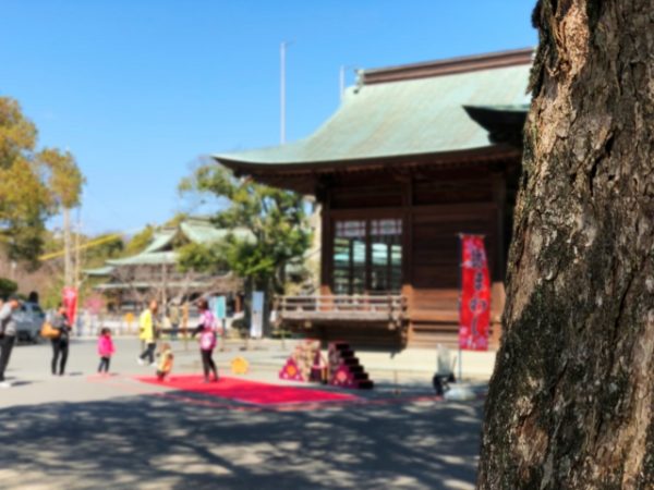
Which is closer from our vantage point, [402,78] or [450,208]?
[450,208]

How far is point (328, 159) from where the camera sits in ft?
66.0

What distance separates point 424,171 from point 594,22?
17637mm

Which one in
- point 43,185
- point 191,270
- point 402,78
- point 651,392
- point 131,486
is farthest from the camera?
point 191,270

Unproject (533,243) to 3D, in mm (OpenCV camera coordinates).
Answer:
(681, -5, 2590)

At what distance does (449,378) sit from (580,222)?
1281 centimetres

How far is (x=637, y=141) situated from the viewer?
7.84 feet

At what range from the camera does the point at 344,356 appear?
1627cm

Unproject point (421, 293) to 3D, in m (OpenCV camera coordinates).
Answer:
(2.41, 1.24, 20.09)

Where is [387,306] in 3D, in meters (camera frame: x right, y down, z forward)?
(1.52, 1.55, 19.70)

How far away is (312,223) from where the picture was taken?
4672 centimetres

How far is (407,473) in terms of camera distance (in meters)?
7.44

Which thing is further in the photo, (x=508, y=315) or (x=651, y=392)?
(x=508, y=315)

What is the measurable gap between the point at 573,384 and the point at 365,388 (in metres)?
13.8

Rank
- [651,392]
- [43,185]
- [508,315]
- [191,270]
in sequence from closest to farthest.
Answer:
[651,392] < [508,315] < [43,185] < [191,270]

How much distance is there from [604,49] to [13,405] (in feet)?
37.0

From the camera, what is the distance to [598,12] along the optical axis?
2.53 m

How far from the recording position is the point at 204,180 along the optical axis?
1371 inches

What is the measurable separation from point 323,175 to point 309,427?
11818mm

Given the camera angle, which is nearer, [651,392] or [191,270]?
[651,392]

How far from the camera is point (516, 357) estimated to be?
8.36 ft

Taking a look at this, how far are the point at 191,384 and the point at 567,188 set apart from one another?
1415 centimetres

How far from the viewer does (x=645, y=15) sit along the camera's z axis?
243 cm
